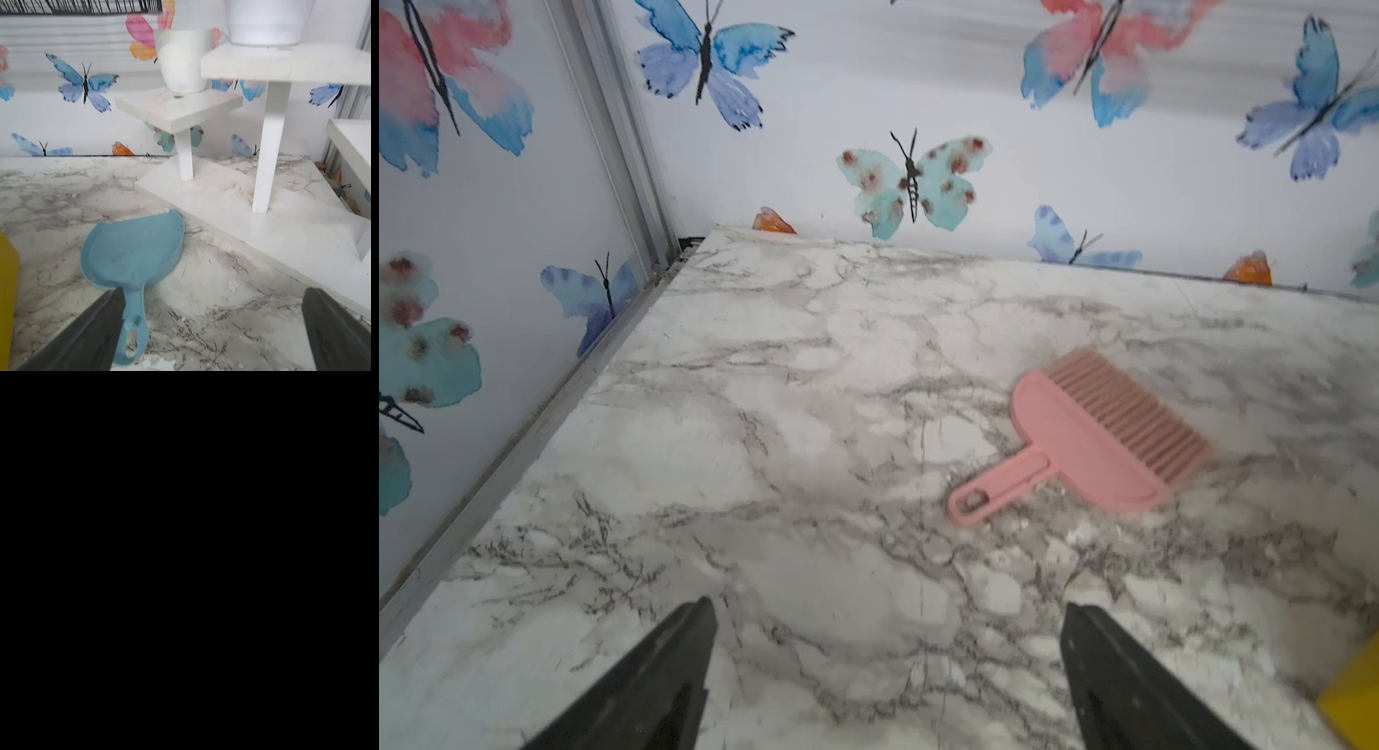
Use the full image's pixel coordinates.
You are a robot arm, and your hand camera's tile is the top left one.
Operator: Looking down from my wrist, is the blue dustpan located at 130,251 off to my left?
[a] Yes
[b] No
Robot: a
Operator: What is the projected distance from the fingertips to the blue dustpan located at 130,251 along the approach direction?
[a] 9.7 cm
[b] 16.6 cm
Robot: b
